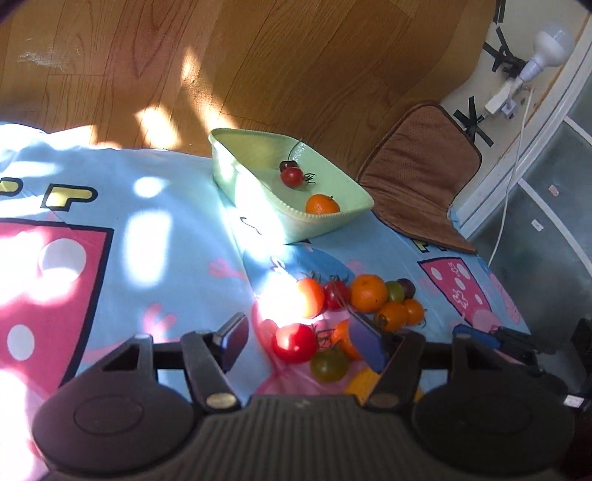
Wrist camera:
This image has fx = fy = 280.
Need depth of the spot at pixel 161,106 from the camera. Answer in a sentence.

The camera is 11.6 inches from the spot at pixel 161,106.

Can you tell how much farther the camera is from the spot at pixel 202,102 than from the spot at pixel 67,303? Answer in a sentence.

It's 7.5 inches deeper.

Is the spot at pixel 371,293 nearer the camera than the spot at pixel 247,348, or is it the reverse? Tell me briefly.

The spot at pixel 247,348, it seems.

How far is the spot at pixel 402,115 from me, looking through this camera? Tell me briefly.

About 17.3 inches from the camera.

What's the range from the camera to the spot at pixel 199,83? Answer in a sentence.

I'd estimate 11.5 inches.

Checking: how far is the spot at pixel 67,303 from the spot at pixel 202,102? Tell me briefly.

12.0 inches or so.

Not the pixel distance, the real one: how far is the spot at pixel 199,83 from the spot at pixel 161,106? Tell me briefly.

approx 2.3 inches

